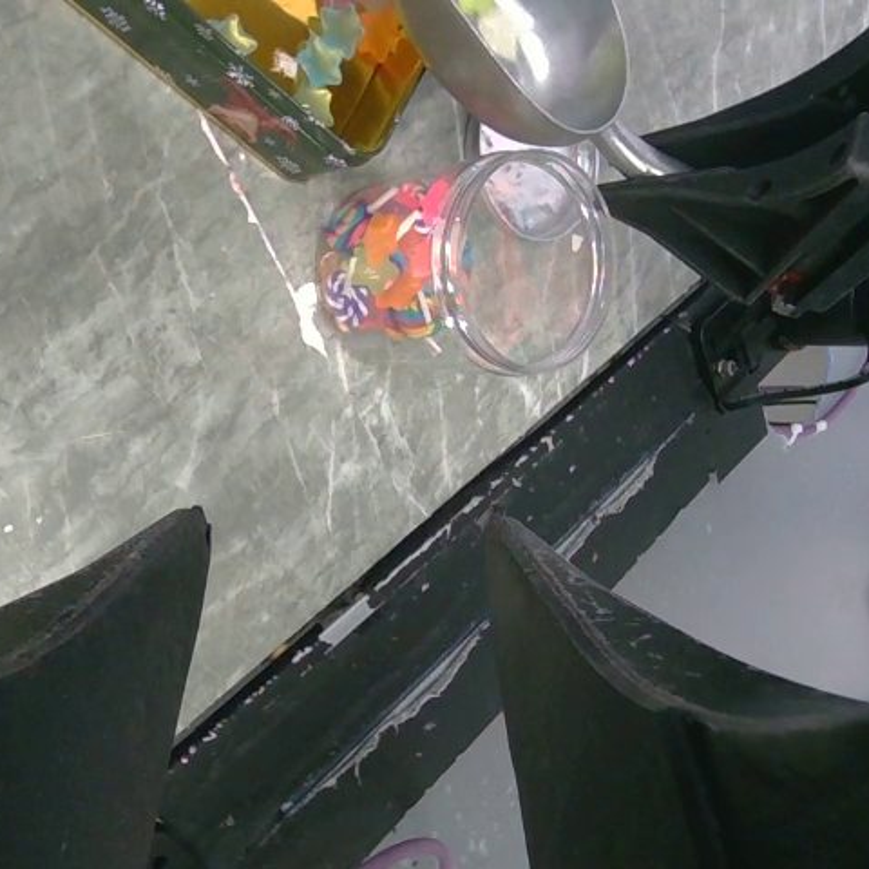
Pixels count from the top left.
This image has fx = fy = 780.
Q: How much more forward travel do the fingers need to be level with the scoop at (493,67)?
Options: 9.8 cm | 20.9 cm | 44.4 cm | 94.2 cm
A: 20.9 cm
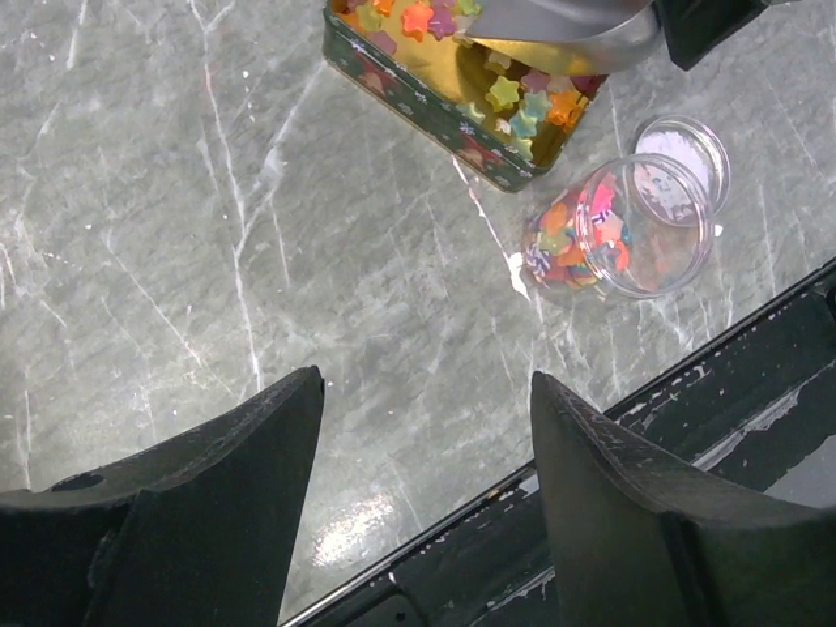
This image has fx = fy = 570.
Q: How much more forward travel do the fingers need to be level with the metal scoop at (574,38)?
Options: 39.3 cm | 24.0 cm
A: 24.0 cm
